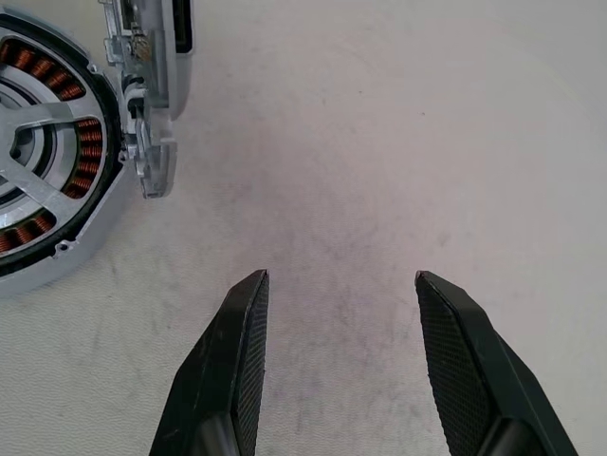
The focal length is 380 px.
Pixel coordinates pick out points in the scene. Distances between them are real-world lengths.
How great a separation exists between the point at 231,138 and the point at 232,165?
0.01m

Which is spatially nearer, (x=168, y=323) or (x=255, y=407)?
(x=255, y=407)

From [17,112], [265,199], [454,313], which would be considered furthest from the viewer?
[265,199]

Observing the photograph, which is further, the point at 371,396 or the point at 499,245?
the point at 499,245

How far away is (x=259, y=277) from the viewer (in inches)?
3.70

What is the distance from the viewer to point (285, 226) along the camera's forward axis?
6.62 inches

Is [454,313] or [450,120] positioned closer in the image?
[454,313]

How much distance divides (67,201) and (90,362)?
0.179 ft

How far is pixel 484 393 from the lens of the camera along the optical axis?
0.06m

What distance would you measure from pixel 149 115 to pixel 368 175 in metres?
0.12

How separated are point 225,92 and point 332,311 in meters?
0.11

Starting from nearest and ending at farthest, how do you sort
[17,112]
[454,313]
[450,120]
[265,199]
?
[454,313] < [17,112] < [265,199] < [450,120]

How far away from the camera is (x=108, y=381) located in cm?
12.5

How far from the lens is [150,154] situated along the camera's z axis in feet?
0.34

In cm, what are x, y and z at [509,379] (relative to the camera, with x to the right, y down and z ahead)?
(3.6, 2.6, 6.3)

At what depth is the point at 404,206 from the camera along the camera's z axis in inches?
7.70

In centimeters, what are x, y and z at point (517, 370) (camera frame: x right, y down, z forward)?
(3.8, 2.5, 6.5)

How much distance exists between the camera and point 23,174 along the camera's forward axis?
0.382 feet

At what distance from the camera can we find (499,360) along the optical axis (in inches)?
2.61

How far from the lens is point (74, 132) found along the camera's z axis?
128 millimetres

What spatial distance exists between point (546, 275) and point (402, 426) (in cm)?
12.9

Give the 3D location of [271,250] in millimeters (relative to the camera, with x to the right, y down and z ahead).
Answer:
(-12, 10, 162)

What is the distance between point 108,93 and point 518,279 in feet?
0.72
